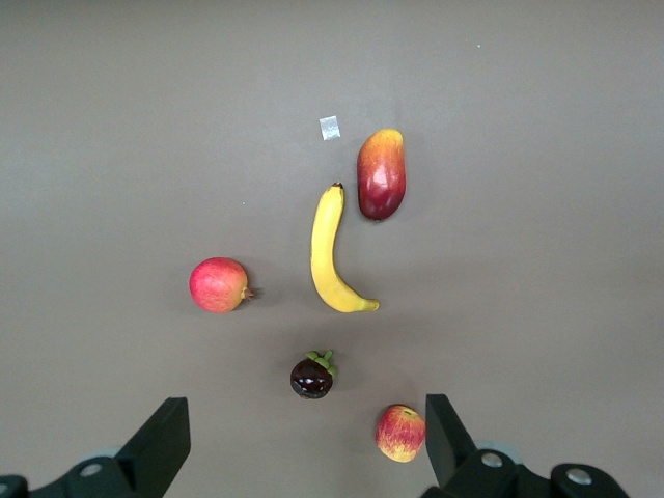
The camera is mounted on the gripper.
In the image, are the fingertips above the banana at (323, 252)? No
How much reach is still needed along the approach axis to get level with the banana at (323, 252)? 0.392 m
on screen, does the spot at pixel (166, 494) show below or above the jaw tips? Below
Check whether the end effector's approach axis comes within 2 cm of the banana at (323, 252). No
